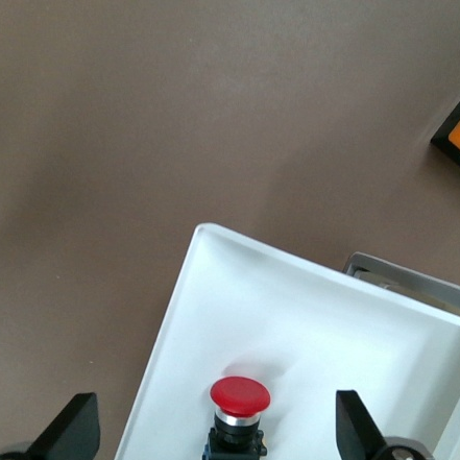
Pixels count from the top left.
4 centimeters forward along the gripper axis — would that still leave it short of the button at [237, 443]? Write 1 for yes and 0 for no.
1
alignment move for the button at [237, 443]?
0.8 centimeters to the right / 6.9 centimeters down
